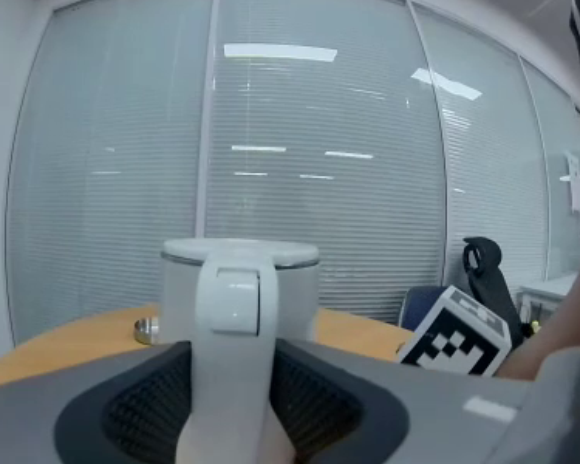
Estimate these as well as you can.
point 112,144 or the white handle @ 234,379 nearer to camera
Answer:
Pretty sure it's the white handle @ 234,379.
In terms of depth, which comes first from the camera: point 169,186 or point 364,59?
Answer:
It's point 169,186.
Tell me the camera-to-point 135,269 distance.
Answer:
Point 135,269 sits about 80 centimetres away.
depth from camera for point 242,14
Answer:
It's roughly 89 centimetres from the lens.
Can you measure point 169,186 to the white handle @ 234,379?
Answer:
About 90 centimetres, straight-line.
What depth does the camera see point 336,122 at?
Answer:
96 centimetres from the camera.
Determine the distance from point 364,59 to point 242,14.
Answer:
Somewhere around 63 centimetres.
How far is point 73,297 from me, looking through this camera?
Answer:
Estimated at 74 centimetres.
